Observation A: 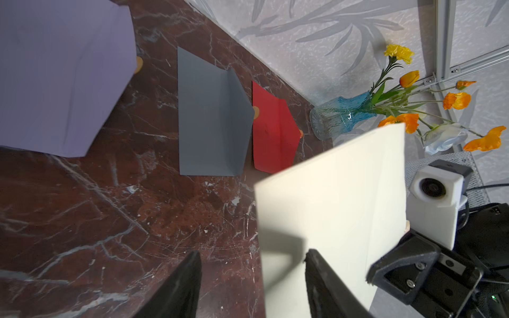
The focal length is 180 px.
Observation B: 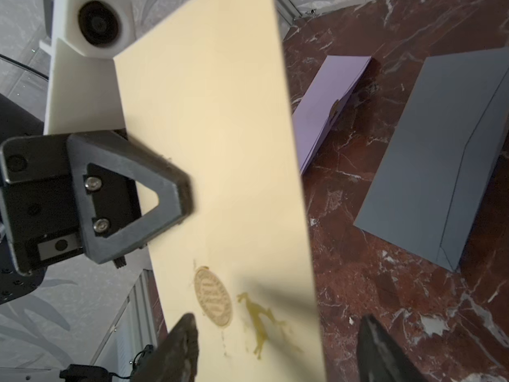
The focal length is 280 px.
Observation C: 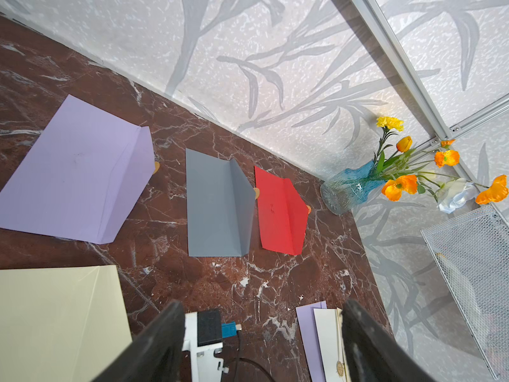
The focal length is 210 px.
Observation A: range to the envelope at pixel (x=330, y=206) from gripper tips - 0.053 meters
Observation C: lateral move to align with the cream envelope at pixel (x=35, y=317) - Left: 0.237 meters
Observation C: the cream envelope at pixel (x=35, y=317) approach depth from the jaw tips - 0.080 meters
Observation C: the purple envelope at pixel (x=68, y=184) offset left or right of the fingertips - Left: 0.269 meters
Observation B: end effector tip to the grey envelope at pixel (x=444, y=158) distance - 0.263 meters
